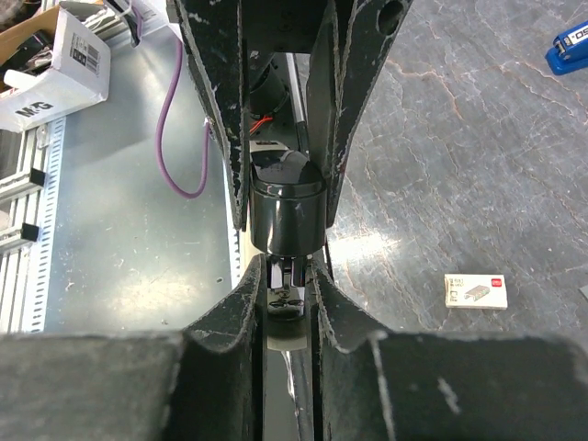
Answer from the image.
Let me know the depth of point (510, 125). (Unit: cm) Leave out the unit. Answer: 39.4
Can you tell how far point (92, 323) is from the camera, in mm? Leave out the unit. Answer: 522
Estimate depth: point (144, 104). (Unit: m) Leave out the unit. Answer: 0.624
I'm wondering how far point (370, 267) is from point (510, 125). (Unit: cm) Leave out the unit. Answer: 22.0
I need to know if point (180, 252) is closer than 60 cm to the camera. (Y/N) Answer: Y.
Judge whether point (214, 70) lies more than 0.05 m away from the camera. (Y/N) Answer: Y.
